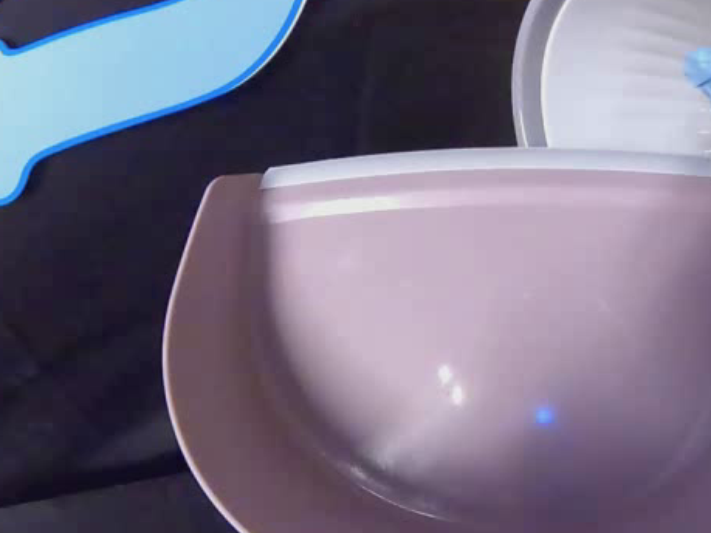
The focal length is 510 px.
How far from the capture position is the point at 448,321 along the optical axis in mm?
143

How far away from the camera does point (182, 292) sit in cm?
14.5

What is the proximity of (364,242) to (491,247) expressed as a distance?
39 mm

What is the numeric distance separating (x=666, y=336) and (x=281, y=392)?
0.396 ft

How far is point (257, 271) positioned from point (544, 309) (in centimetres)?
9.2

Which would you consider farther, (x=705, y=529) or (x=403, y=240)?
(x=403, y=240)

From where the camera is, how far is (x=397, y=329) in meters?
0.147

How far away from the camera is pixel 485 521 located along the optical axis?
0.392 feet

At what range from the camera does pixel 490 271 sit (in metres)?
0.141

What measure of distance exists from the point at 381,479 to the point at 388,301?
0.061 metres

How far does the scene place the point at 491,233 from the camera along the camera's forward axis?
0.142 metres

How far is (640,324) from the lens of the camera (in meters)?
0.126

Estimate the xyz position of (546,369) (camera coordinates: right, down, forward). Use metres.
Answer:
(0.055, 0.033, 0.132)

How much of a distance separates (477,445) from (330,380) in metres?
0.050

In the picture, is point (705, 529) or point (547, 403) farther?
point (547, 403)

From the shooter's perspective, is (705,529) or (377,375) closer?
(705,529)

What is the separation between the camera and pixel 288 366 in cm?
15.4

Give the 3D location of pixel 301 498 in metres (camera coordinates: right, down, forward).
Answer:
(-0.019, 0.071, 0.124)

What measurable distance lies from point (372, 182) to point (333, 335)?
0.055 metres

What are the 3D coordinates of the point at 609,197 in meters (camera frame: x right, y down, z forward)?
(0.073, -0.026, 0.132)

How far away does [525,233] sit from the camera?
13.9cm
